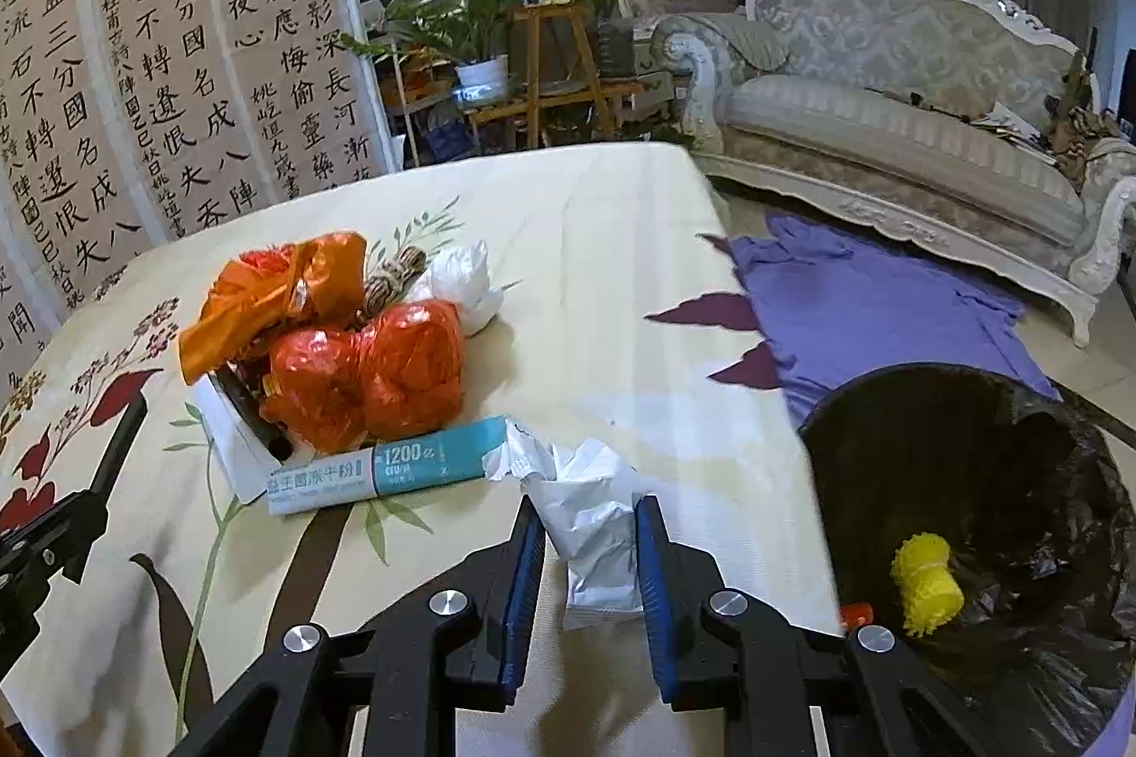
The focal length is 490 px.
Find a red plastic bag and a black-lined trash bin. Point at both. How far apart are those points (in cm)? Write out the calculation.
Red plastic bag: pixel (412, 348), depth ≈ 15.7 cm
Black-lined trash bin: pixel (963, 454), depth ≈ 27.7 cm
Gap in the image plane ≈ 33.9 cm
Depth gap = 27.7 − 15.7 = 12.0 cm
Distance = √(gap in the image plane² + depth gap²) = √(33.9² + 12.0²) = 36.0 cm
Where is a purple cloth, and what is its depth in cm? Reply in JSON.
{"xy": [841, 304], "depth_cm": 119.0}
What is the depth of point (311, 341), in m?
0.157
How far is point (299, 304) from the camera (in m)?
0.159
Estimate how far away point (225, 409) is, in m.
0.180
